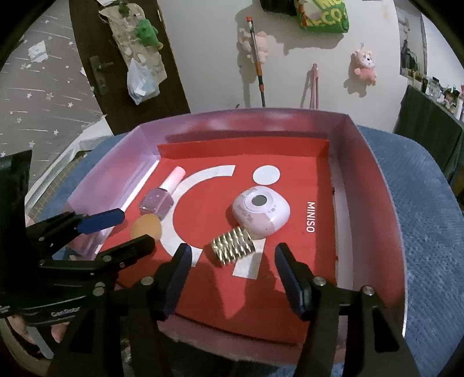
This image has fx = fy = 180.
Prompt: To slide the compact away from the bottle at pixel (159, 197), which way do I push it, left or right, from the camera's view?
Response: Right.

Prompt: To move the view from the sponge over to the compact, should the frame pan right or left?
Response: Right.

Prompt: For someone facing the lens head-on, which arm, left or right, could reach the bottle at pixel (159, 197) without crossing their body?
Response: Right.

